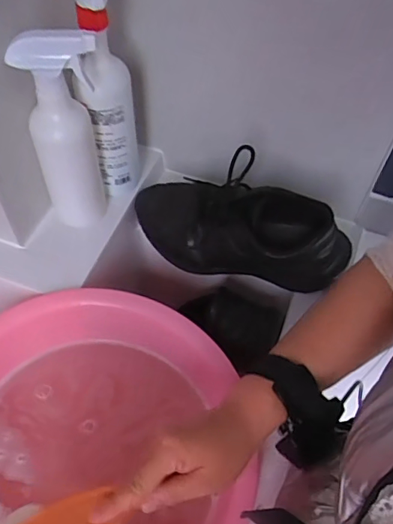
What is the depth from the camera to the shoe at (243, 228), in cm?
60.0
